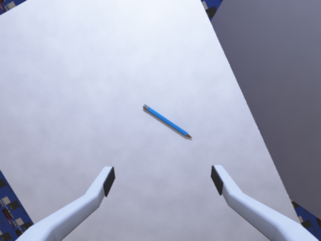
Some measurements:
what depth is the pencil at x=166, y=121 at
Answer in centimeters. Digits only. 29.7
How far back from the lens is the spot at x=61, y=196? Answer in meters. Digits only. 0.319
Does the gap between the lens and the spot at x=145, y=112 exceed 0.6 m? No
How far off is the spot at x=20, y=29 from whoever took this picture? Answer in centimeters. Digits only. 28.9
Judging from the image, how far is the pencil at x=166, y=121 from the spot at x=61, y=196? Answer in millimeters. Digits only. 298
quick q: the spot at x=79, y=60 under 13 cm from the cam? No
